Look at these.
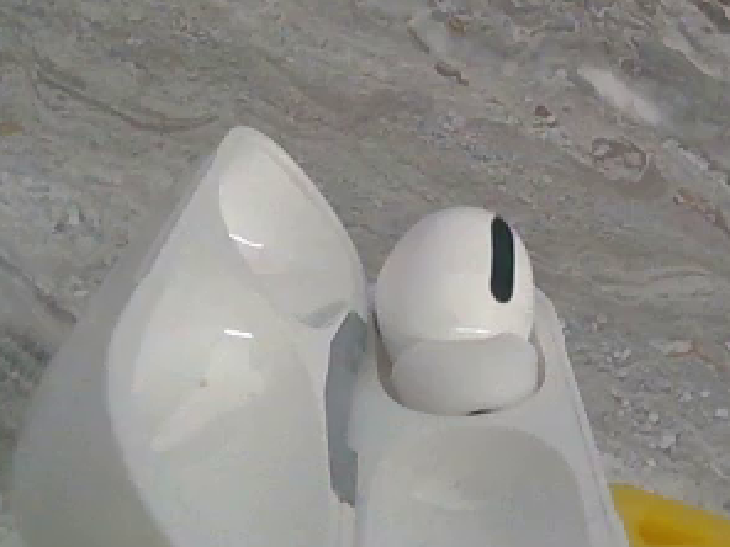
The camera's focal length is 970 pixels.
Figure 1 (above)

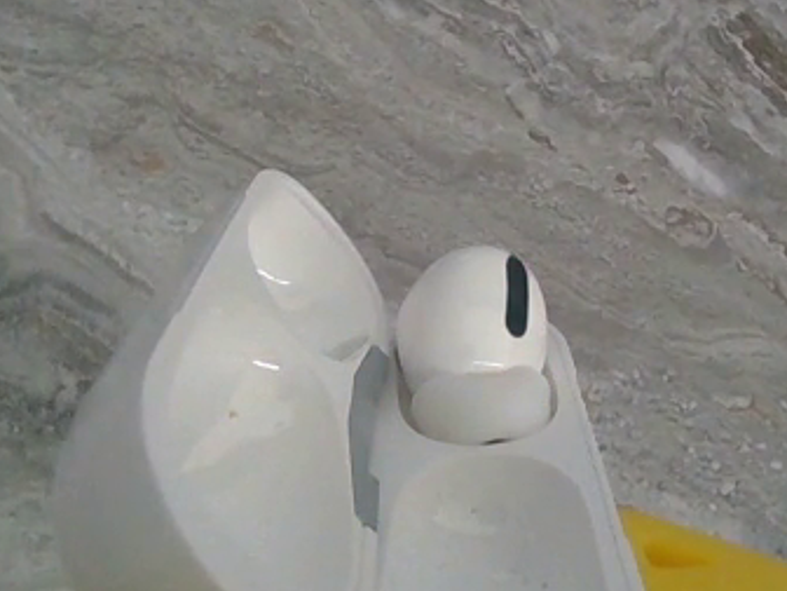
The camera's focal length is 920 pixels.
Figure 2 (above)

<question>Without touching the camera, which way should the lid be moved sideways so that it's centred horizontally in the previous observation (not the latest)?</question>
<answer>right</answer>
